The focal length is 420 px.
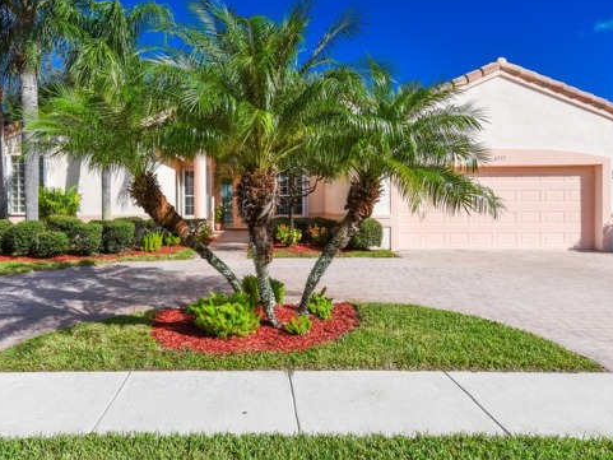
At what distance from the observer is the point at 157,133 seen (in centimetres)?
450

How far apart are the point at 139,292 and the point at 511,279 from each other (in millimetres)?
7458

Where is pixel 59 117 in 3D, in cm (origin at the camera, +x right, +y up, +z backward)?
(-292, 132, -461)

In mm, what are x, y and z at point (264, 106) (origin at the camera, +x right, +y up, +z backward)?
(-501, 1430, -4743)

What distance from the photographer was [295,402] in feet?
12.8

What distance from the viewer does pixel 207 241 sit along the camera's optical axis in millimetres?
13144

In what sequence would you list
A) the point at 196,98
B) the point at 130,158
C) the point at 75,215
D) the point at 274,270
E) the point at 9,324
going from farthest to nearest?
the point at 75,215, the point at 274,270, the point at 9,324, the point at 130,158, the point at 196,98

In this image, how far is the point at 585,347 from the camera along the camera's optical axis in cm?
556

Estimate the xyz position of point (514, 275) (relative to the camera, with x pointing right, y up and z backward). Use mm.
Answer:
(4367, -925, -9745)

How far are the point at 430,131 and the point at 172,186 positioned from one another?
11.7 m

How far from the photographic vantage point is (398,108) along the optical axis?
524 cm

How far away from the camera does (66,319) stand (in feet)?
20.2

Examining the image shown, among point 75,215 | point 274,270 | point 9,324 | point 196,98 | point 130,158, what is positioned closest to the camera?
point 196,98

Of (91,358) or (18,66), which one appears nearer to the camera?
(91,358)

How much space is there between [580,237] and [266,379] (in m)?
12.7

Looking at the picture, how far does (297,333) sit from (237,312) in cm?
79

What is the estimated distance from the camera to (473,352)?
5147 mm

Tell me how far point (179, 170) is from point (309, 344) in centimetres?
1145

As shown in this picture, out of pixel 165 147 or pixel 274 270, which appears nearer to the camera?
pixel 165 147

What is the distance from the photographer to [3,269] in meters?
9.41

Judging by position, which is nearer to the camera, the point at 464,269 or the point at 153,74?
the point at 153,74

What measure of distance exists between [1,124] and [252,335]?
1179 centimetres

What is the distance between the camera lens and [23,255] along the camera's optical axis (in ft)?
36.1
